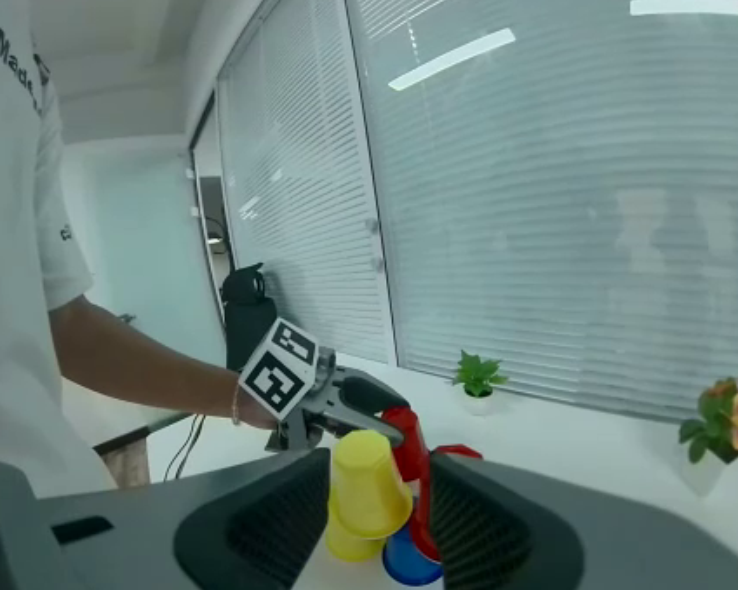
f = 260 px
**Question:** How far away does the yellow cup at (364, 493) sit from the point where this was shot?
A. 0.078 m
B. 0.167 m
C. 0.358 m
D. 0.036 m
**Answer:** B

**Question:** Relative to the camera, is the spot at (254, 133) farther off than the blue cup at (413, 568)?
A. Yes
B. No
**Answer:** A

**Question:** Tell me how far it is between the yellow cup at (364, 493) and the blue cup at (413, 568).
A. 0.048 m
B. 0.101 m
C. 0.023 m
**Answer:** B

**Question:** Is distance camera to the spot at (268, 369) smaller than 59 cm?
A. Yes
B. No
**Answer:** A

